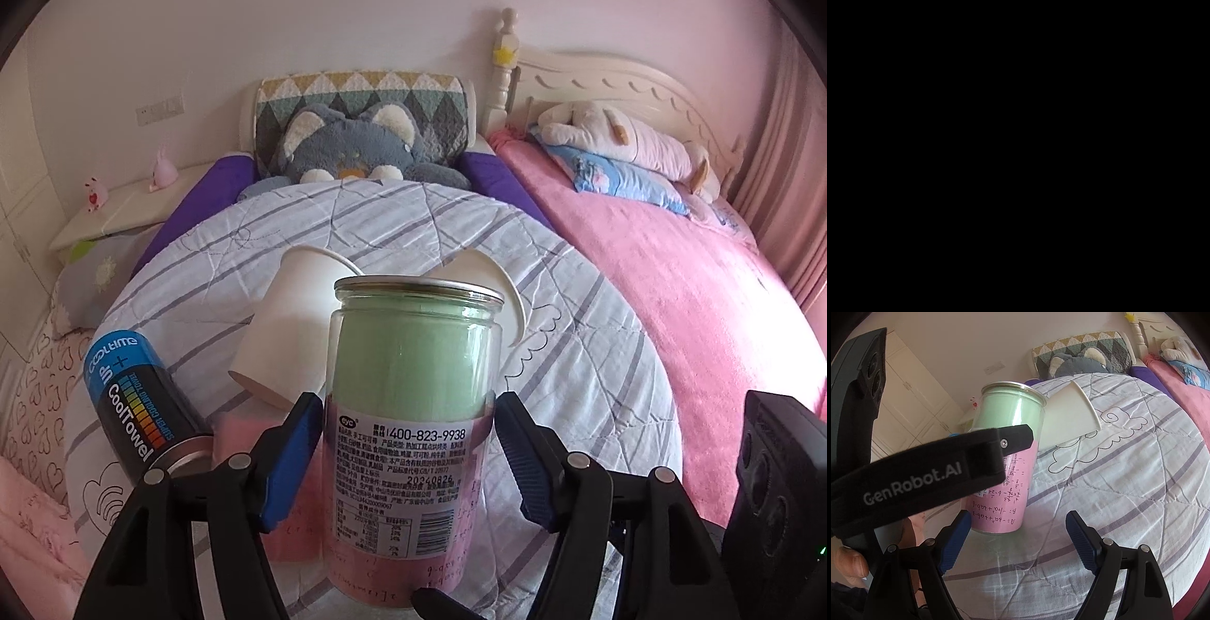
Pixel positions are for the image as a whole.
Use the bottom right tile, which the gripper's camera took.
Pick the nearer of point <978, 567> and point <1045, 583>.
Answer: Point <1045, 583>
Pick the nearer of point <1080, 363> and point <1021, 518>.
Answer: Point <1021, 518>
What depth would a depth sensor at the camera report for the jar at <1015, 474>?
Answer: Approximately 11.7 centimetres
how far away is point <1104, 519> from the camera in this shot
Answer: Approximately 10.6 centimetres
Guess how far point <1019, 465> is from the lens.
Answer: Approximately 11.7 centimetres
